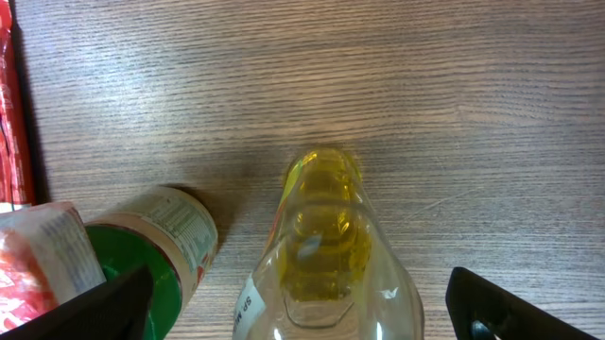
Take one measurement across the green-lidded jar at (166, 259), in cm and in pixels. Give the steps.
Real size: about 6.0 cm
Endpoints: (129, 200), (190, 297)
Size in pixels = sqrt((190 - 129)^2 + (297 - 200)^2) = 115 px
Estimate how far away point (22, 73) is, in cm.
18.3
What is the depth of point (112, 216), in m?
0.14
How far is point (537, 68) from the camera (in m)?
0.16
